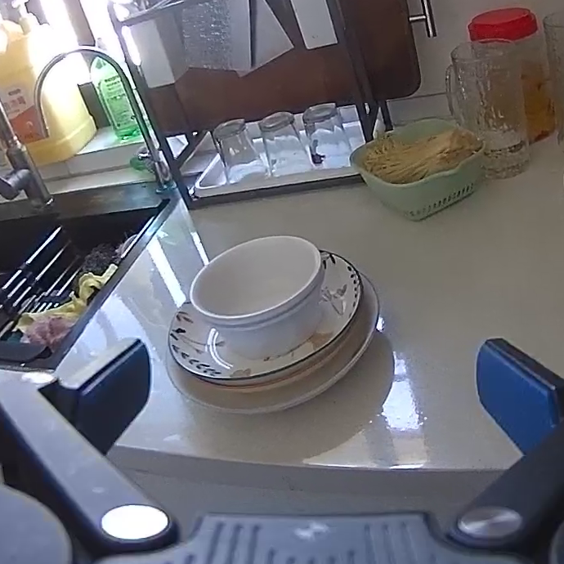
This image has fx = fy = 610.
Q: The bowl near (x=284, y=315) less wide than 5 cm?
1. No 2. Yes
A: 1. No
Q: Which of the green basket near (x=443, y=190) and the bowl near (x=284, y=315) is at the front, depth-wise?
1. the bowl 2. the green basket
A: 1. the bowl
